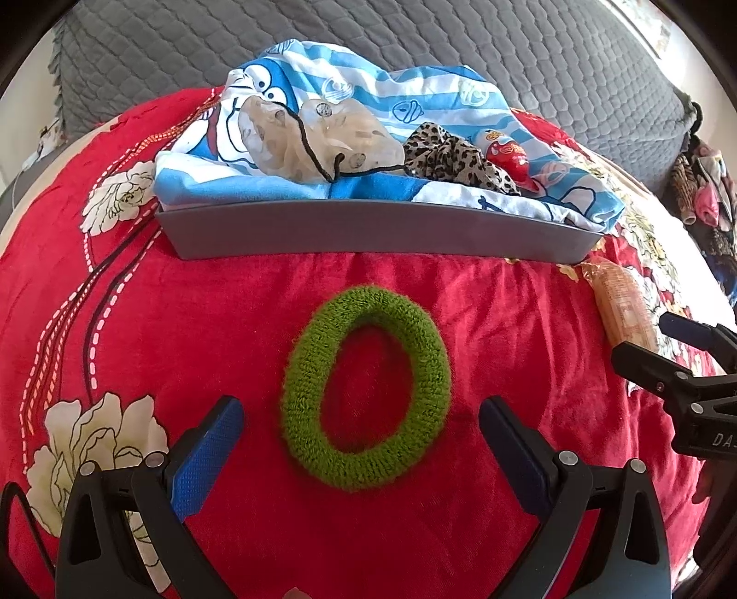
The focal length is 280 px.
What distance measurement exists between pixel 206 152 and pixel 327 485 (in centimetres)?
20.4

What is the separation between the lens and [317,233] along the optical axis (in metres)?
0.140

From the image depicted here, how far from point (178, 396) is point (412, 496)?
0.349 ft

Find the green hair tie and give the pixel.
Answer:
(366, 387)

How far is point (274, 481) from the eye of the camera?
9.3cm

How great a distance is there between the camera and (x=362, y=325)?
12.5 cm

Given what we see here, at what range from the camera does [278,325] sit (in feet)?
0.419

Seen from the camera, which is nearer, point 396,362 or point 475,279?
point 396,362

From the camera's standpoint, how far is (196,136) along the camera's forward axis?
0.136m

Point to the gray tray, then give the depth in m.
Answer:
(383, 235), 0.145 m

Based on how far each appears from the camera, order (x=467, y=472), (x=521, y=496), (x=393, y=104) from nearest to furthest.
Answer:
(x=521, y=496)
(x=467, y=472)
(x=393, y=104)

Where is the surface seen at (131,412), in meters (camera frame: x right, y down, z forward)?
(-0.110, 0.046, 0.096)

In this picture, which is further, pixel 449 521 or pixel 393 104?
pixel 393 104

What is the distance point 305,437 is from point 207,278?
3.89 inches

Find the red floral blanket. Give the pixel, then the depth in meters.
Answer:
(194,323), 0.122 meters

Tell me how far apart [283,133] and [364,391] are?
0.383 ft

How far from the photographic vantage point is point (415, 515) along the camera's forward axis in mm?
88

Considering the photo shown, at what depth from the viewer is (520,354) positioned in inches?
5.09

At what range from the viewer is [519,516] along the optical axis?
0.286 feet

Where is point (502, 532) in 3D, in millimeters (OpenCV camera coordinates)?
(58, 92, 83)
